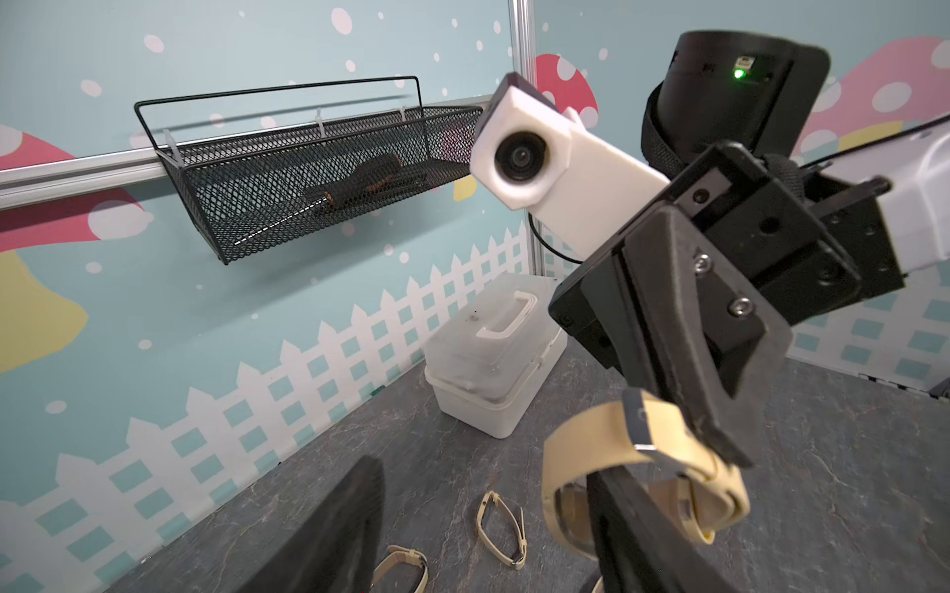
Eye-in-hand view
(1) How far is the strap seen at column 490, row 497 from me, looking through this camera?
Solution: 418 millimetres
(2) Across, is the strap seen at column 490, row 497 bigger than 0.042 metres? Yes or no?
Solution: yes
